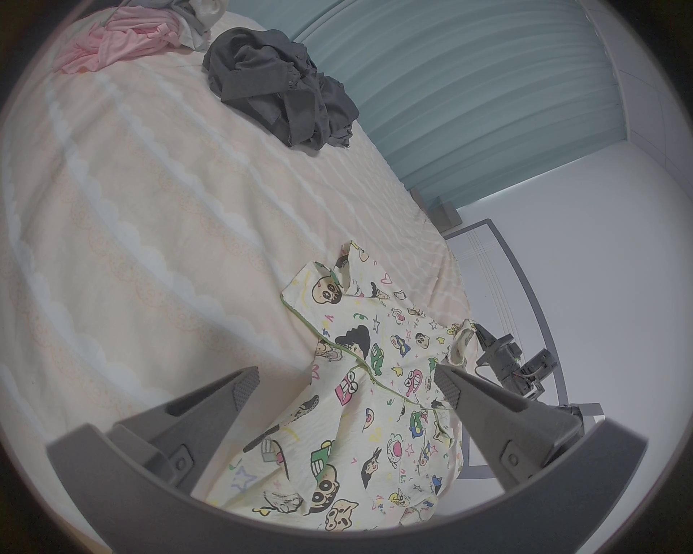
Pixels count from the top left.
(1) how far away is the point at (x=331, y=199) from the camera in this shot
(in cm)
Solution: I'd estimate 32 centimetres.
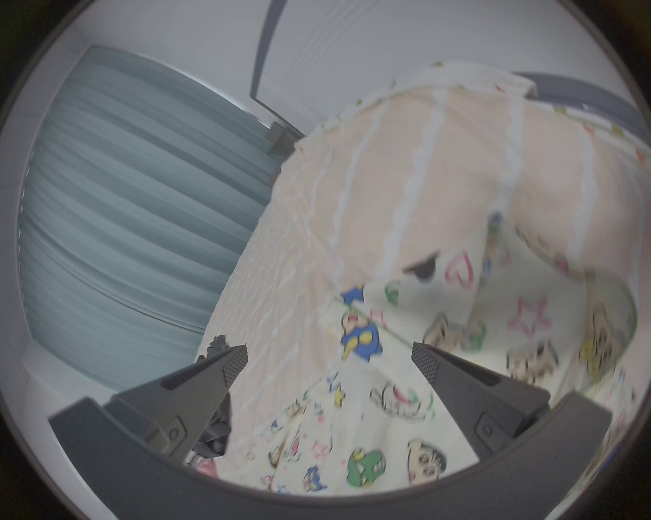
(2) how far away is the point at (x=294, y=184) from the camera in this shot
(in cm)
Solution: I'd estimate 36 centimetres.
